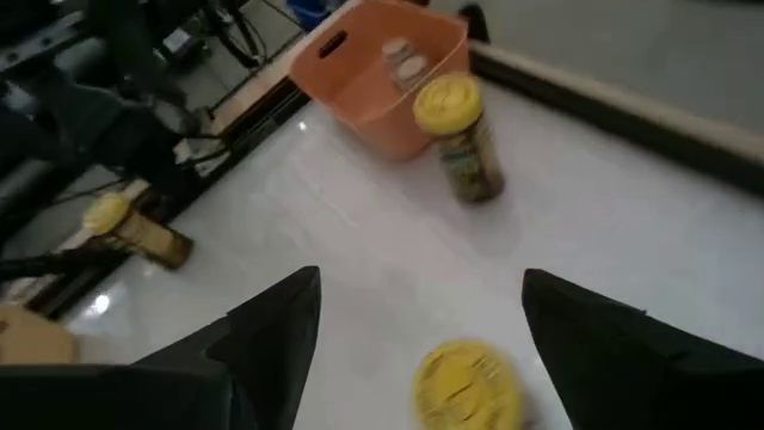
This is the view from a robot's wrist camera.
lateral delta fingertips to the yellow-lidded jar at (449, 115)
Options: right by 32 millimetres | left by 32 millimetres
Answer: right by 32 millimetres
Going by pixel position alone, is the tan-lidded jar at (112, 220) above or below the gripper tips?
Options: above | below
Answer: above
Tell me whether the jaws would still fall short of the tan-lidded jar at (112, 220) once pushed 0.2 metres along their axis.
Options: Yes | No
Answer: Yes
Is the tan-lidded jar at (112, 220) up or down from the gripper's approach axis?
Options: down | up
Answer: down
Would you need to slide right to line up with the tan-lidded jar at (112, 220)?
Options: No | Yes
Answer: No
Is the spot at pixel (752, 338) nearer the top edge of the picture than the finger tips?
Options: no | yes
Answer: no
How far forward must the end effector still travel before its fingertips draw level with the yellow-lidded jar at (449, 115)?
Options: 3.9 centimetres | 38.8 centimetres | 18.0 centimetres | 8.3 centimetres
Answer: 18.0 centimetres
